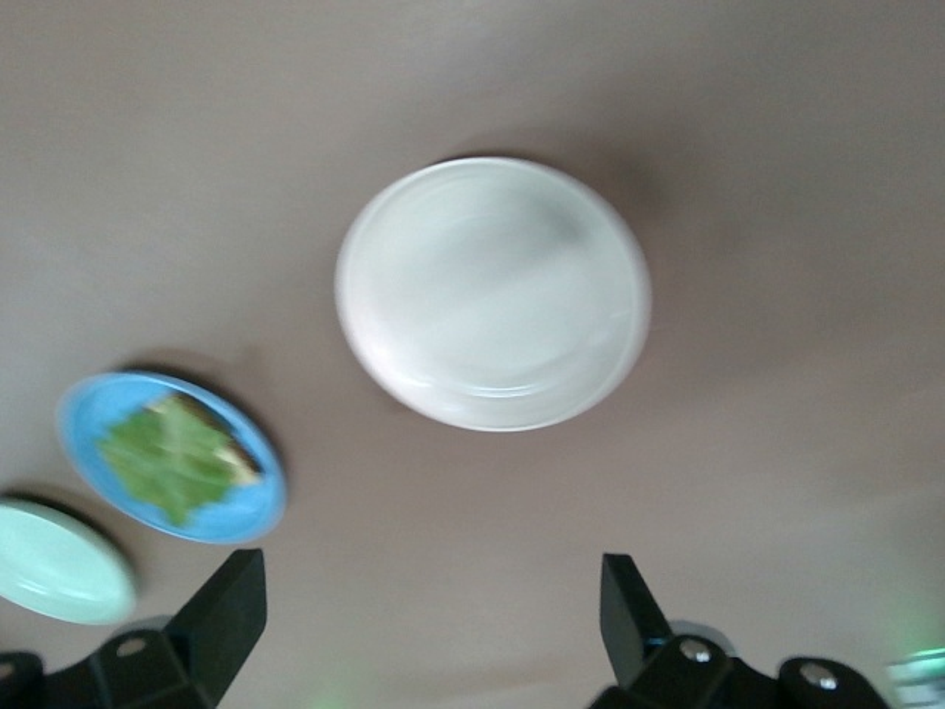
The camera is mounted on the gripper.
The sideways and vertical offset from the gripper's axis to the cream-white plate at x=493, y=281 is 2 cm to the right and 8 cm up.
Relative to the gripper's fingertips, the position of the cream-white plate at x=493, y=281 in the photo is higher.
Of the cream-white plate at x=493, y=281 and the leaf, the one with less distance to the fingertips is the cream-white plate.
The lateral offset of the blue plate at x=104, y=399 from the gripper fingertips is 30 cm to the left.
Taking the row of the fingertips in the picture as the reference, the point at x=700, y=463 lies above it.
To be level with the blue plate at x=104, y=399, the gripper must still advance 32 cm.
